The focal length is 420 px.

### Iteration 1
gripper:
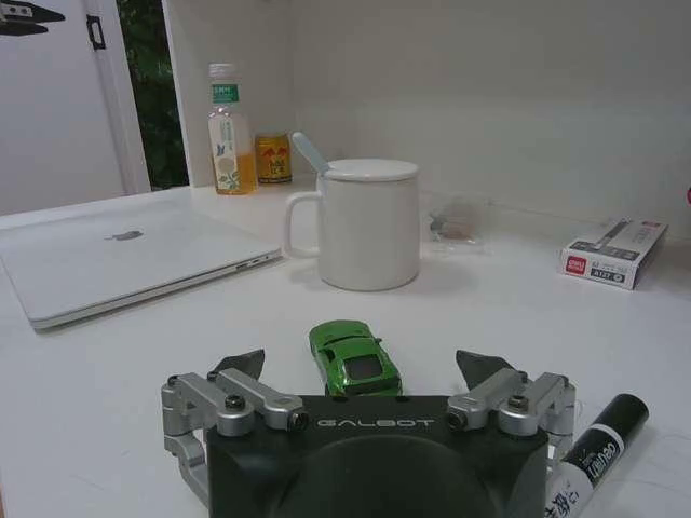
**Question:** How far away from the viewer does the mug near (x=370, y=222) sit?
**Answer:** 0.329 metres

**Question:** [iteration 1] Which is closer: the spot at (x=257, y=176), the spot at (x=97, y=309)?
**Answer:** the spot at (x=97, y=309)

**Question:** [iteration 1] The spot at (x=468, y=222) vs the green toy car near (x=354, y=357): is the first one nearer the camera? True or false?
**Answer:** false


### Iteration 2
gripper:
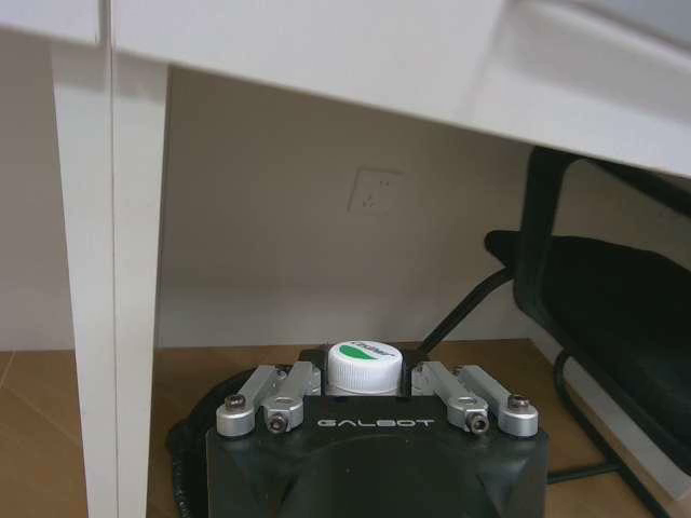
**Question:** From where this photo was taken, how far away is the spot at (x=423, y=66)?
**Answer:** 0.165 metres

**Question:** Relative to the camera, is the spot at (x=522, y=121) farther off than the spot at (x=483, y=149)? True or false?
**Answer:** false

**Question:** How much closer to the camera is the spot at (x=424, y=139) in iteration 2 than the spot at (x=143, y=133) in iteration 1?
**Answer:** 1.599 metres

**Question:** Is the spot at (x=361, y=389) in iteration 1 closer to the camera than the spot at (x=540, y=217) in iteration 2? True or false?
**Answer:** true

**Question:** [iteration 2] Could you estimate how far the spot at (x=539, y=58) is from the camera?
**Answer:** 0.180 metres

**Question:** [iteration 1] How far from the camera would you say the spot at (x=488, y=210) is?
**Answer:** 0.544 metres

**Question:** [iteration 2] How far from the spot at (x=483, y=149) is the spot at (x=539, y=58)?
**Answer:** 0.602 metres

